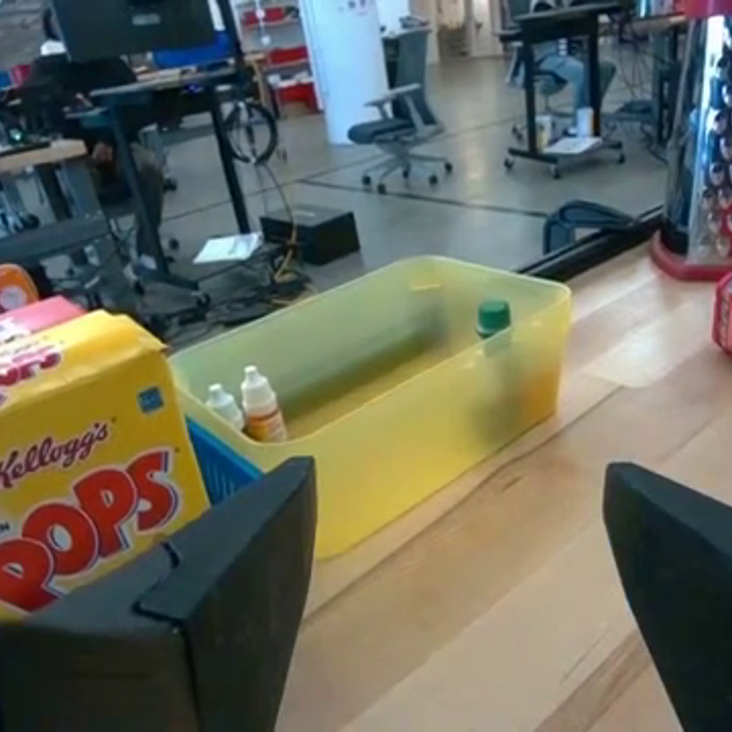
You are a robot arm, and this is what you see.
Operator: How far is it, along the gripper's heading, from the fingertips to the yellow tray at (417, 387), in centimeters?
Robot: ~16.4 centimeters
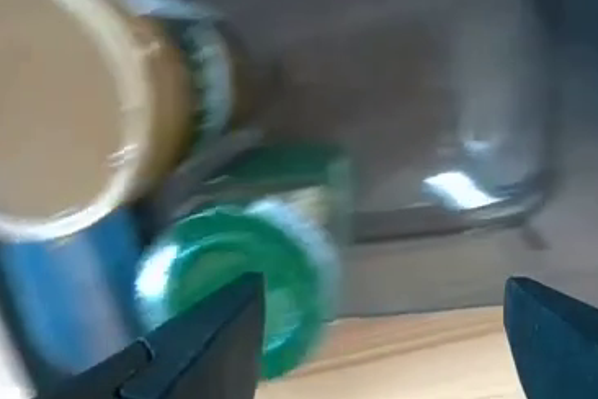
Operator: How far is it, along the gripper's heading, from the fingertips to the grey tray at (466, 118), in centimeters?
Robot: ~12.3 centimeters
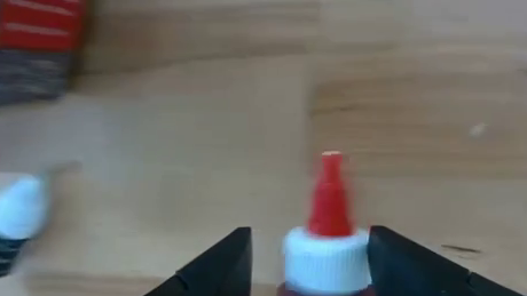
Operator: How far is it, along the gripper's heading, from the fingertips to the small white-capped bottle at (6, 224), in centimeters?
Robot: ~2.7 centimeters
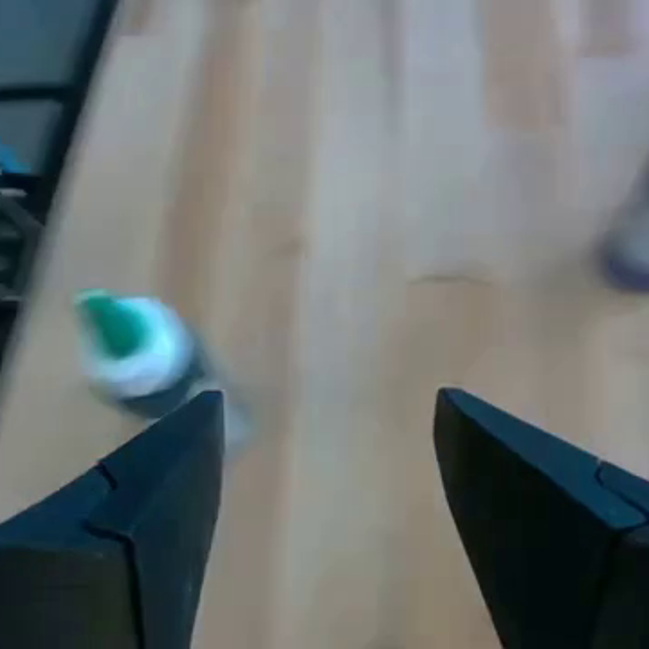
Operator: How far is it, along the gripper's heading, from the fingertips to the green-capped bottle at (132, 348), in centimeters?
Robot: ~6.1 centimeters
